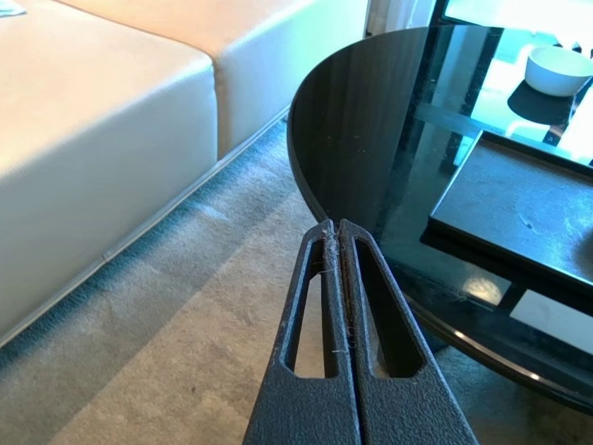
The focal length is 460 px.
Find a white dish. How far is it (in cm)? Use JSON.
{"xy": [561, 69], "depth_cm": 85.0}
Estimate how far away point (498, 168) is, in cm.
65.0
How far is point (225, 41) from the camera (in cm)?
98.0
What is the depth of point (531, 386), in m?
0.43
